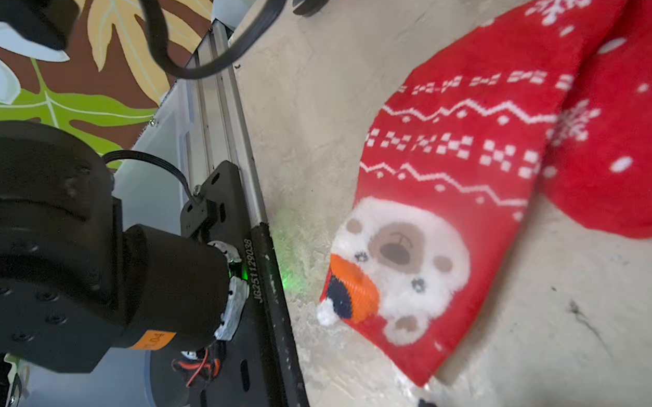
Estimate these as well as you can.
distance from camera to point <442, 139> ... 14 cm
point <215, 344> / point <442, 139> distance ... 16 cm
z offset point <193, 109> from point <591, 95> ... 25 cm
